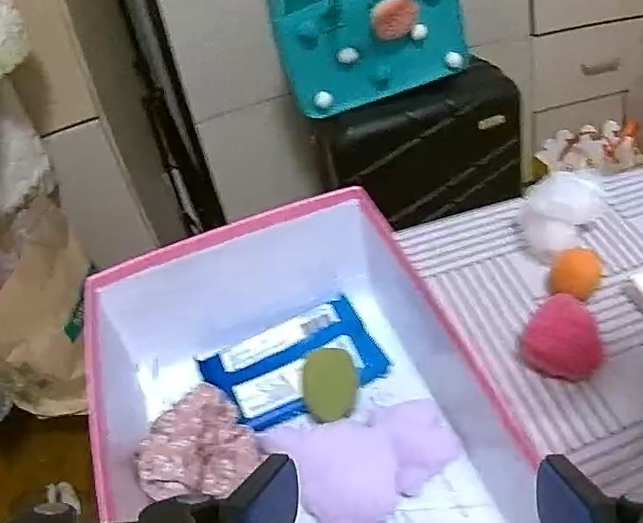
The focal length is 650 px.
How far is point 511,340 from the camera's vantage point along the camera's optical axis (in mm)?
461

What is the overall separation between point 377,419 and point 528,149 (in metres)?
1.143

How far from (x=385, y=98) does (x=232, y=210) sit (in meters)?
0.410

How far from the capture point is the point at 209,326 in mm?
482

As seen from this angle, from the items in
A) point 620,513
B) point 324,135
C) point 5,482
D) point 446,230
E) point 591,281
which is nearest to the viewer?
point 620,513

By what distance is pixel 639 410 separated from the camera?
391 millimetres

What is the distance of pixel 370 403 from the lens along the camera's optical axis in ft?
1.435

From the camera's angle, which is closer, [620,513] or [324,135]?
[620,513]

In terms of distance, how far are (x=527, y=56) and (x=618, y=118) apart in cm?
32.2

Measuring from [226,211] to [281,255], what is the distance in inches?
33.13

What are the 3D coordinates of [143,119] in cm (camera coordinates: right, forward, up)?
(-40.0, 137.9, 31.7)

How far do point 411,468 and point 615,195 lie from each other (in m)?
0.356

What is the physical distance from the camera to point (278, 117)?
119.9 cm

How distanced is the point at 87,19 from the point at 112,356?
3.152ft

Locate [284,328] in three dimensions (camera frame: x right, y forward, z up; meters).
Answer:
(-0.028, 0.483, -0.049)

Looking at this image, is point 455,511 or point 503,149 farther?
point 503,149

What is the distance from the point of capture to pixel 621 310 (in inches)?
18.15

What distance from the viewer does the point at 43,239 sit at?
3.645ft

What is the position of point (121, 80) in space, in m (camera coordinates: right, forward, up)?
(-0.428, 1.285, 0.382)

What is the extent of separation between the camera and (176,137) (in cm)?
141.4

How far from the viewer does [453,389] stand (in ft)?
1.215

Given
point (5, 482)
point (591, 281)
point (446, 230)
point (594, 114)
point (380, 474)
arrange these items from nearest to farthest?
point (380, 474) → point (591, 281) → point (446, 230) → point (5, 482) → point (594, 114)

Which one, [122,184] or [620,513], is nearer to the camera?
[620,513]
